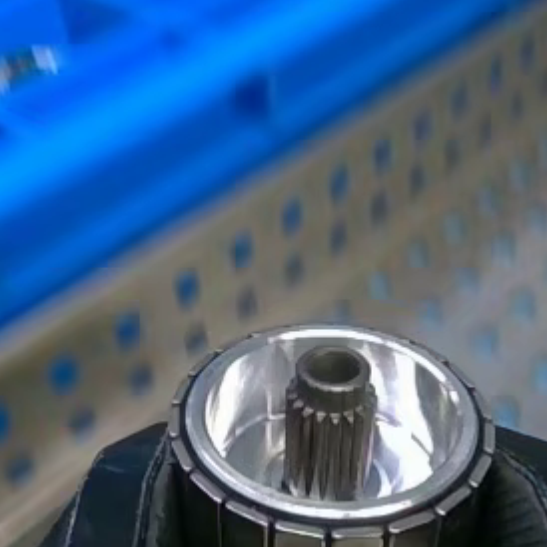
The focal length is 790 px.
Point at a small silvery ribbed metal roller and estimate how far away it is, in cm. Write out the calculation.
Location: (336, 444)
Edge pixels: (182, 489), (478, 489)
Span in pixels = 478 - 182 = 296 px
Actual span ≈ 3.0 cm
Distance = focal length × actual span / span in pixels = 790 × 3.0 / 296 = 8.0 cm
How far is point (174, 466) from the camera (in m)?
0.083
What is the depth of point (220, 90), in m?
0.151
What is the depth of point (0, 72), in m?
0.222
